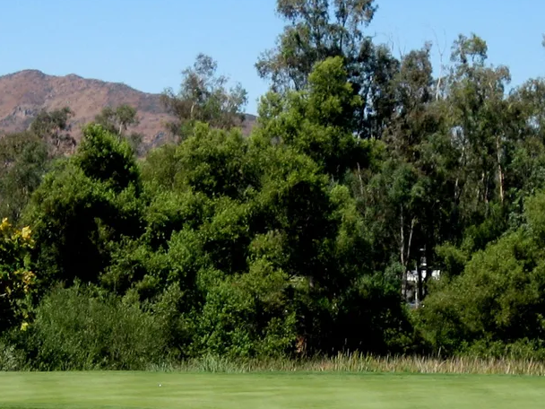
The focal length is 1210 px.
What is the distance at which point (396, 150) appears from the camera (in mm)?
57450

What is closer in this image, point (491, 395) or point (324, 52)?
point (491, 395)

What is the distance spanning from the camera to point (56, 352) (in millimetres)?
36630

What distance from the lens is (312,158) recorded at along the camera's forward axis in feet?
150

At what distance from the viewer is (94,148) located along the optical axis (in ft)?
152

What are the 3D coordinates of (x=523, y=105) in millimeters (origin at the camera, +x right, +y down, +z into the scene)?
(11781, -4633, 56694)

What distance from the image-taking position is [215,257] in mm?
46023

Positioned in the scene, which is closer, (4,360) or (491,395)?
(491,395)

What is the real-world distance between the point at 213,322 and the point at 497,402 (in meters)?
21.3

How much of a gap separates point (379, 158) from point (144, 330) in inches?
640

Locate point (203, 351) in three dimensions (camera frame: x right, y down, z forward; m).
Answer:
(-2.39, 5.11, 41.92)

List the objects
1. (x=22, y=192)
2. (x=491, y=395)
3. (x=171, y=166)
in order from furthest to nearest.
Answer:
(x=22, y=192) → (x=171, y=166) → (x=491, y=395)

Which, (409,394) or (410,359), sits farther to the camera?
(410,359)

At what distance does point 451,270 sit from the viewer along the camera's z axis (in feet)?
171

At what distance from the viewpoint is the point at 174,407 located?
76.1 feet

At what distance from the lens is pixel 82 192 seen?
4516 cm

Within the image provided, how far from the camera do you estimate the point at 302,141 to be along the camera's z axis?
1798 inches

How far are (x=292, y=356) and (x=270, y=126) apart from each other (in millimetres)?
8934

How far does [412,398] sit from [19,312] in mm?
9932

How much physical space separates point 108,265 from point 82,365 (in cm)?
925

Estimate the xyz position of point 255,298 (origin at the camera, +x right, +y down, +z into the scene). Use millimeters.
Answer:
(-597, 3373, 43364)

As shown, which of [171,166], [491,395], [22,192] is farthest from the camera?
[22,192]

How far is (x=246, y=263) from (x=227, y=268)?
768 millimetres
